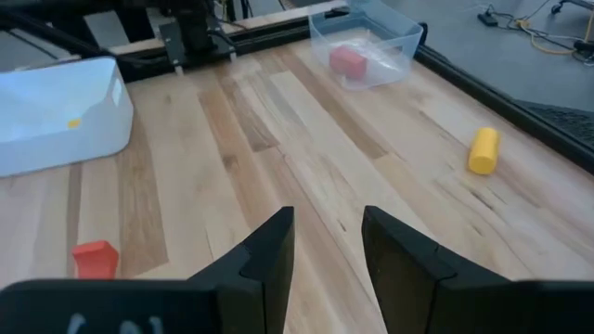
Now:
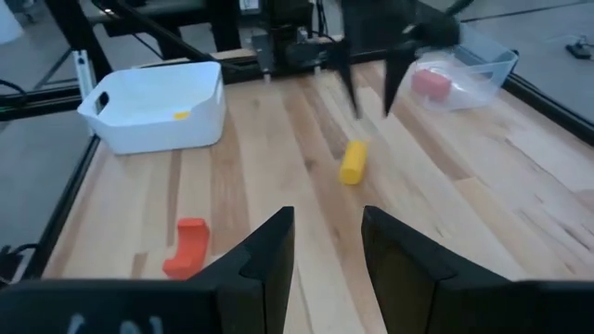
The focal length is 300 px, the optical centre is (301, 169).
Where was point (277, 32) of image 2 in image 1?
[182, 18]
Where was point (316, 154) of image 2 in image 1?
[234, 149]
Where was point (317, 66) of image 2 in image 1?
[233, 52]
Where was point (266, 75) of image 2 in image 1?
[178, 67]
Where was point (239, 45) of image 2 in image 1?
[153, 35]
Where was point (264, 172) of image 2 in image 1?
[178, 175]
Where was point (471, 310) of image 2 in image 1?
on the gripper
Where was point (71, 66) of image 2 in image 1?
out of view
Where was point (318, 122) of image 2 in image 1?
[236, 113]
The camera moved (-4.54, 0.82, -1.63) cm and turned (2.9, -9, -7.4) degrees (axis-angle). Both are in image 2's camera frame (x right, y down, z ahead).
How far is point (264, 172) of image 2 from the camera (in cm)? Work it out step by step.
Same point in image 1: (178, 175)
Lens distortion: small
Corrected for the turn = (178, 175) rotated by (-2.9, 9, 7.4) degrees = (229, 177)
Disparity in x = 229 - 264 = -35 px
Pixels from centre = 229 - 301 = -72 px
Depth = (focal length · move right - pixels from centre · move ahead) / disparity = (300 · (-4.54) - (-72) · (-1.63)) / (-35) = (-1362 - 117.36) / (-35) = -1479.36 / (-35) = 42.3 cm
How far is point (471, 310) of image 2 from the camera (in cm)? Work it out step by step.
Same point in image 1: it moves with the camera, so can't triangulate
Depth by eye ≈ 4.8 cm
